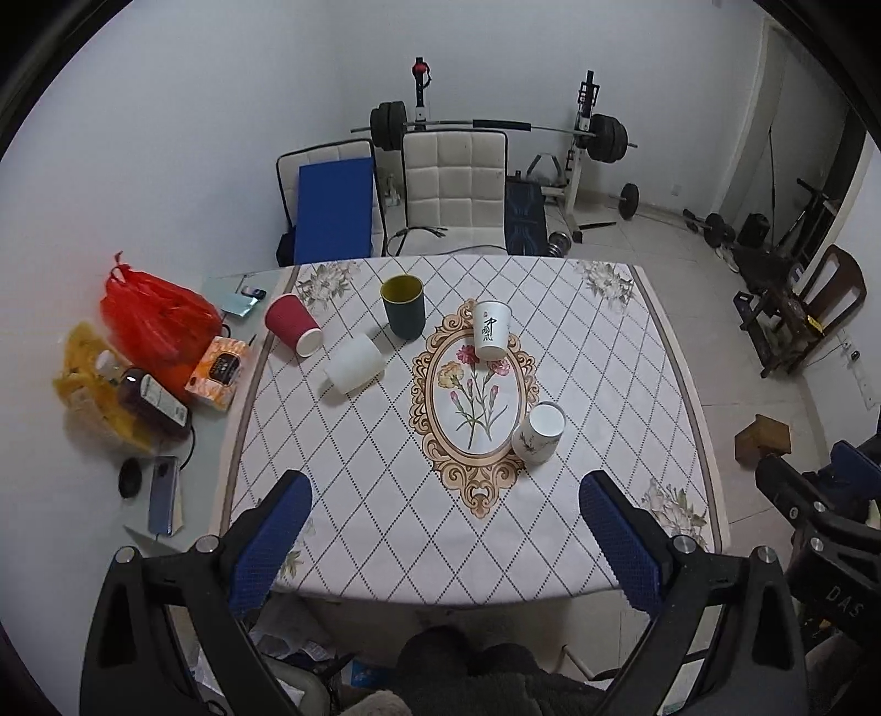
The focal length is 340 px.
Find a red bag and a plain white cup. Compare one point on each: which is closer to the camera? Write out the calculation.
Red bag: pixel (157, 320), depth ≈ 44.6 cm
Plain white cup: pixel (354, 364), depth ≈ 50.2 cm
Depths: 44.6 < 50.2
Closer to the camera: red bag
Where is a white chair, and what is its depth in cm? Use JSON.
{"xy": [455, 188], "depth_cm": 138.7}
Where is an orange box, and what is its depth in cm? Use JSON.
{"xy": [219, 373], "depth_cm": 49.6}
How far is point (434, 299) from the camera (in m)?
0.633
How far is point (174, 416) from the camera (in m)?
0.446
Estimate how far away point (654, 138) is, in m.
2.071
